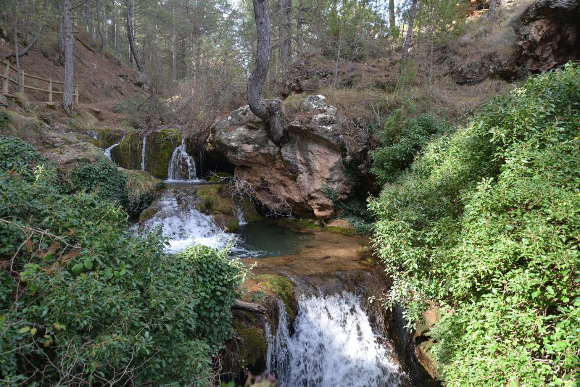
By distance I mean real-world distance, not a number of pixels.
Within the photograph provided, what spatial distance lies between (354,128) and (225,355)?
8.41 meters

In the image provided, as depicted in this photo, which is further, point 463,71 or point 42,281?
point 463,71

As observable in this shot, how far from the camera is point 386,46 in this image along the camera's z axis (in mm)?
14711

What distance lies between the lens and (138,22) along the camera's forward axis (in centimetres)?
2922

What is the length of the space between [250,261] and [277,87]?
340 inches

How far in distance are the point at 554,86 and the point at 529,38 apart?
8.55 meters

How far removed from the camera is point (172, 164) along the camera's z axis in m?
12.0

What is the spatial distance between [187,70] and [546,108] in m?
16.2

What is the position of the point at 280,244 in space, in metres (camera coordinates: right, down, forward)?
(-0.27, 1.39, 8.77)

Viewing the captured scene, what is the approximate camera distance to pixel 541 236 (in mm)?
3453

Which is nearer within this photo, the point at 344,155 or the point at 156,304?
the point at 156,304

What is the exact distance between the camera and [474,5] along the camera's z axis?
16.1m

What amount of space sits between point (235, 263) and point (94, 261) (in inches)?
67.6

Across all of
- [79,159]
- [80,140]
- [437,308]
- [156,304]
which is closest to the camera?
[156,304]

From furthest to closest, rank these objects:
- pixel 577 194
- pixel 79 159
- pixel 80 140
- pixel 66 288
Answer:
1. pixel 80 140
2. pixel 79 159
3. pixel 577 194
4. pixel 66 288

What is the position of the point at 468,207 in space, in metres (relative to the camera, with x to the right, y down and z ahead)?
(2.47, 0.20, 4.46)

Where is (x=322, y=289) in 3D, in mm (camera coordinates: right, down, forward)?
(595, 1761, 5918)

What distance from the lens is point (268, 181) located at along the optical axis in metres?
11.3

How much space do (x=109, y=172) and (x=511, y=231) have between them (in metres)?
8.55

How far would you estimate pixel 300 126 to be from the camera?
10.2 metres

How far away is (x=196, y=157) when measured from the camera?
12.7 meters

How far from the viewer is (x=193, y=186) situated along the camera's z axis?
34.1ft

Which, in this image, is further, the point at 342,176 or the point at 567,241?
the point at 342,176
